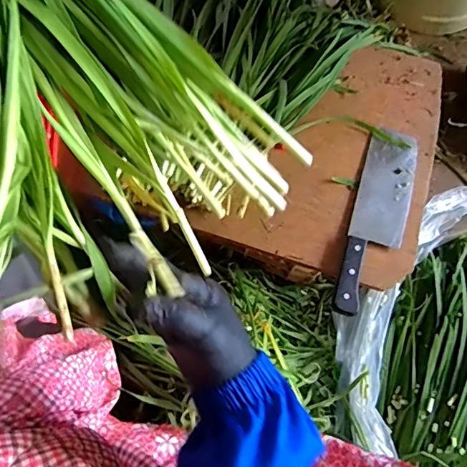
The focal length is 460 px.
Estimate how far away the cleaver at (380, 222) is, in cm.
58.2
